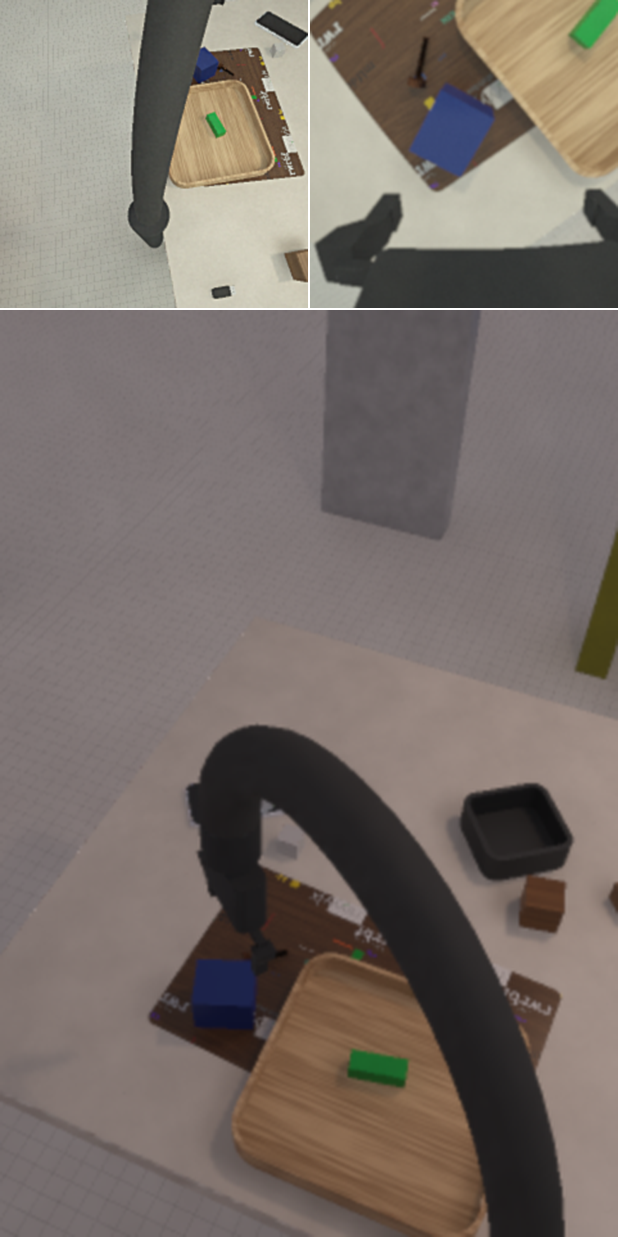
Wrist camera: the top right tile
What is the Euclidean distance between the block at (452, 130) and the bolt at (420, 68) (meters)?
The distance from the block at (452, 130) to the bolt at (420, 68) is 0.073 m.
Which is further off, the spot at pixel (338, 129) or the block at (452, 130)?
Depth comparison of the spot at pixel (338, 129) and the block at (452, 130): the farther is the spot at pixel (338, 129).
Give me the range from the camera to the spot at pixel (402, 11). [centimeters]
In camera coordinates, the spot at pixel (402, 11) has a depth of 29.3 cm.
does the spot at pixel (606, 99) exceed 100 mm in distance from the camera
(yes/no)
Yes
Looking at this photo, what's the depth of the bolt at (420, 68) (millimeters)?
Along the camera's viewing axis, the bolt at (420, 68) is 300 mm out.
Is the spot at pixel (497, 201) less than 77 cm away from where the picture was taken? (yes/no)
Yes
